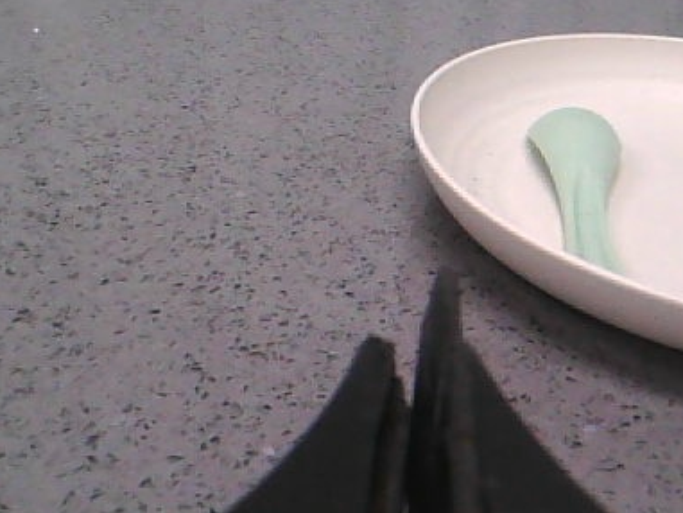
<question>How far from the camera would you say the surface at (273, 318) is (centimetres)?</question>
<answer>I'd say 24.7 cm.</answer>
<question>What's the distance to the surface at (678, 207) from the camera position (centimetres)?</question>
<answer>30.4 cm from the camera.</answer>
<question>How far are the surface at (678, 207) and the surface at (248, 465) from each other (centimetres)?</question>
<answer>18.5 cm or so.</answer>
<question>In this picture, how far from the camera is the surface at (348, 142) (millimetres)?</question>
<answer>The camera is 349 mm from the surface at (348, 142).</answer>
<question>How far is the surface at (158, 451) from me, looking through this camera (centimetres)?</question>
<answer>Somewhere near 20.5 cm.</answer>
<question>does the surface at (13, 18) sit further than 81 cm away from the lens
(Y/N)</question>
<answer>N</answer>
